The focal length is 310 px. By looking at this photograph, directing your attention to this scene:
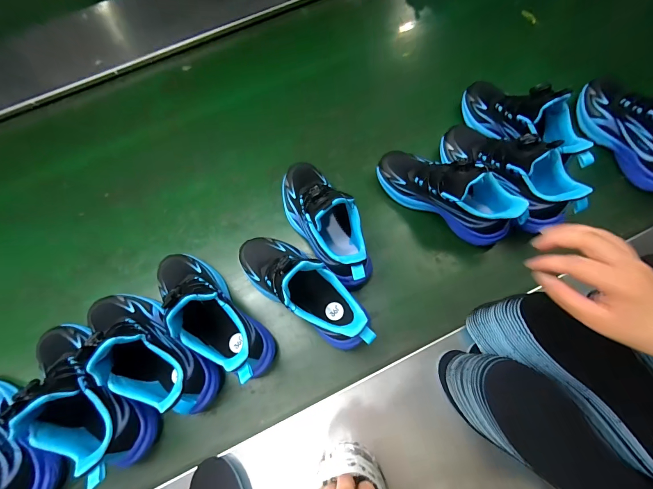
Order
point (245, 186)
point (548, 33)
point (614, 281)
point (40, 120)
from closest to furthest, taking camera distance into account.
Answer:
point (614, 281) → point (245, 186) → point (40, 120) → point (548, 33)

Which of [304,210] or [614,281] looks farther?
[304,210]

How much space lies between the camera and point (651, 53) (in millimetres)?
914

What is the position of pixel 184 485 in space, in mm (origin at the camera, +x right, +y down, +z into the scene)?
(-187, 319, 415)

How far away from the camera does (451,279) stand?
52.2cm

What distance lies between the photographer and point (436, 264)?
0.54 meters

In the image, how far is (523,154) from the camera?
1.539 ft

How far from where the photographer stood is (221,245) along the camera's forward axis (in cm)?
55.7

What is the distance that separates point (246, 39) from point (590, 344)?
0.90 meters

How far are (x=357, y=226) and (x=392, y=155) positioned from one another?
0.17 meters

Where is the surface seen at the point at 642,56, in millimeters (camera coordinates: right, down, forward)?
(941, -559, 936)

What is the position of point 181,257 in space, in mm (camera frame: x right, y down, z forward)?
(-231, 21, 503)

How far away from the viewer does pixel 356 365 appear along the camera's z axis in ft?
1.59

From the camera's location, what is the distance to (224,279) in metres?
0.53

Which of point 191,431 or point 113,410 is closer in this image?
point 113,410

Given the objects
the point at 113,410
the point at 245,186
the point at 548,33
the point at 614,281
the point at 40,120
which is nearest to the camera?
the point at 614,281

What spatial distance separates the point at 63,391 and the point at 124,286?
0.675 ft

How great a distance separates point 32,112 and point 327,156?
26.39 inches

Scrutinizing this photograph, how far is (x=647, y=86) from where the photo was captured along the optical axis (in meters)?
0.94

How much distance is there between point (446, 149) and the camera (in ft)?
1.86

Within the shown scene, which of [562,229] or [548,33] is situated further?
[548,33]

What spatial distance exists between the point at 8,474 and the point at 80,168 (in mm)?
523

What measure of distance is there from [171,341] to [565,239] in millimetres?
481
